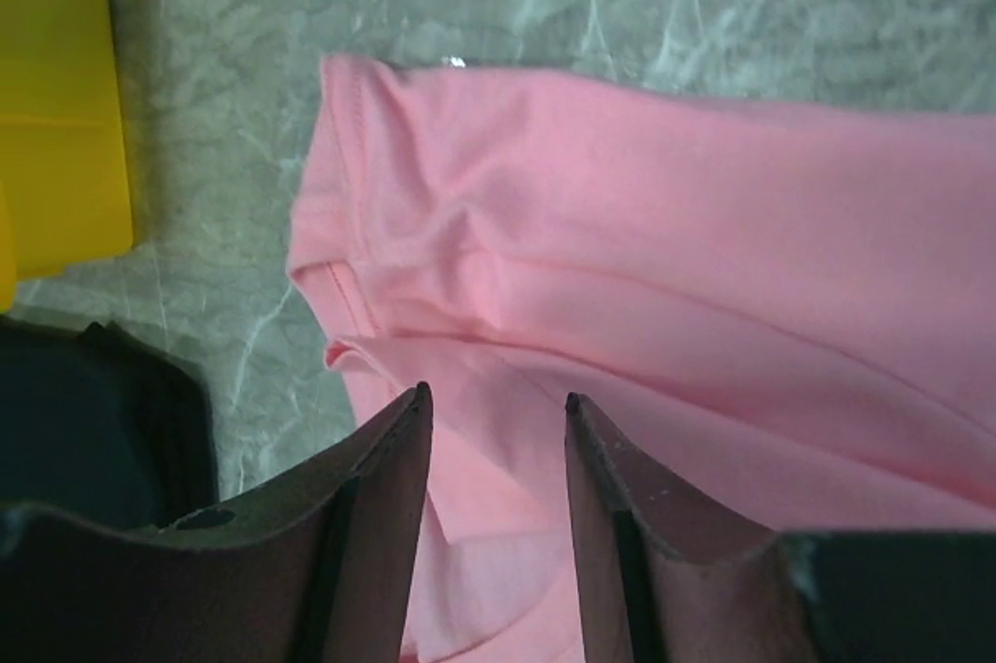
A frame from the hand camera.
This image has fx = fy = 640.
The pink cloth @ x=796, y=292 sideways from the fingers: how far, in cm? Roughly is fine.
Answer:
Should be 7 cm to the right.
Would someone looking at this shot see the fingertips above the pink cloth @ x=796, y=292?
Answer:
No.
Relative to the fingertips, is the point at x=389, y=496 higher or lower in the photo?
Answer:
In the photo, the point at x=389, y=496 appears lower than the fingertips.
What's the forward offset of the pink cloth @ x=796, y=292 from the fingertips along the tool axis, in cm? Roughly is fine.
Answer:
Approximately 2 cm.
